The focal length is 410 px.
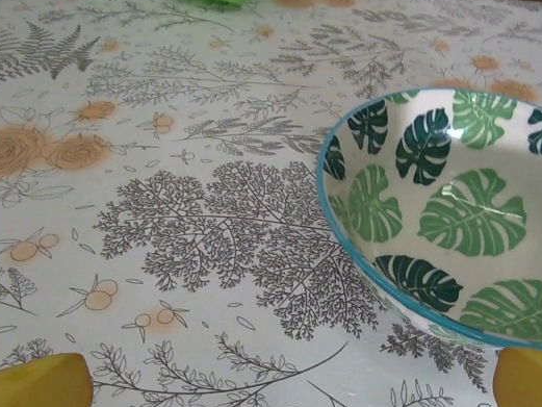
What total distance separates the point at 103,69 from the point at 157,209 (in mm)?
143

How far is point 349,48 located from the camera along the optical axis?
0.312 metres

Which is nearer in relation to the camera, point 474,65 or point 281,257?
point 281,257

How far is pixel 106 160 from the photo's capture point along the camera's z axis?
0.229m

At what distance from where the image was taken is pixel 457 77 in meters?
0.286

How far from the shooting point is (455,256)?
6.75 inches

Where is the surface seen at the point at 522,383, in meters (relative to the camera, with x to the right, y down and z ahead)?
(0.053, 0.038, 0.081)

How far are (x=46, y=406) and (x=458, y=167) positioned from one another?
18.3cm

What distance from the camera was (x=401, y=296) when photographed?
11.1 centimetres

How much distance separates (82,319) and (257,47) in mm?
231

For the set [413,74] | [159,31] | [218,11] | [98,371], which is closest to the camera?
[98,371]

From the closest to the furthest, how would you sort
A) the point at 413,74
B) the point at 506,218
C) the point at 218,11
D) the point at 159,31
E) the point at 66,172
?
the point at 506,218, the point at 66,172, the point at 413,74, the point at 159,31, the point at 218,11

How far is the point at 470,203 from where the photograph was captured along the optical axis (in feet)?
0.607

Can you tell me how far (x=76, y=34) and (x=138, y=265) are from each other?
9.10 inches

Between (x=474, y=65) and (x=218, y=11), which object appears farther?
(x=218, y=11)

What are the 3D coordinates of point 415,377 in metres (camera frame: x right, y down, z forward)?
(0.055, 0.066, 0.149)

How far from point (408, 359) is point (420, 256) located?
1.73 inches

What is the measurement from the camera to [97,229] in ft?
0.646

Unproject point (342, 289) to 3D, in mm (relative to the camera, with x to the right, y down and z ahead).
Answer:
(31, 38, 174)

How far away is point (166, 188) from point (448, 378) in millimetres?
157

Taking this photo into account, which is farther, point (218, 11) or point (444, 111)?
point (218, 11)

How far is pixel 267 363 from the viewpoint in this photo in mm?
154

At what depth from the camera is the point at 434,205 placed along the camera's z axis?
186 mm
